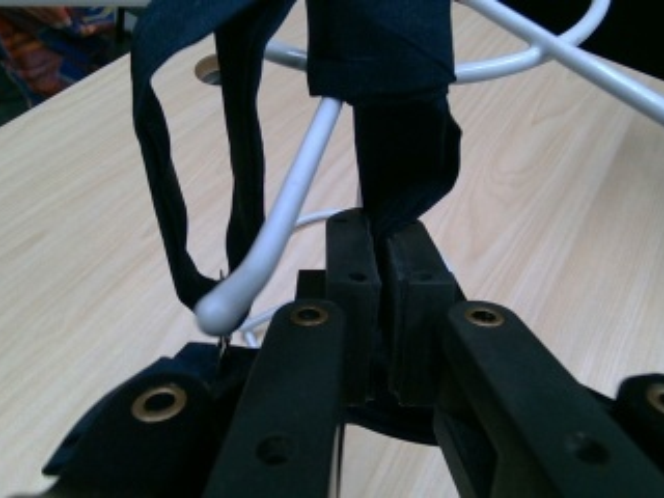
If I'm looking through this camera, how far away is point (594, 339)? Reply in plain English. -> In camera coordinates, point (594, 339) has a depth of 0.273 metres.
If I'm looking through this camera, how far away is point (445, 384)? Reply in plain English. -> In camera coordinates, point (445, 384) has a depth of 0.081 metres.
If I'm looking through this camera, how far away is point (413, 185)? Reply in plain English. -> In camera coordinates, point (413, 185) has a depth of 0.105 metres.
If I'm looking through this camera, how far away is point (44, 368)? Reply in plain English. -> In camera coordinates, point (44, 368) has a depth of 0.249 metres.
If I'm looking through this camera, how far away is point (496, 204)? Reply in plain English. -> In camera coordinates, point (496, 204) has a depth of 0.330 metres.
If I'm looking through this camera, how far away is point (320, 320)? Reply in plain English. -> In camera coordinates, point (320, 320) has a depth of 0.076 metres.
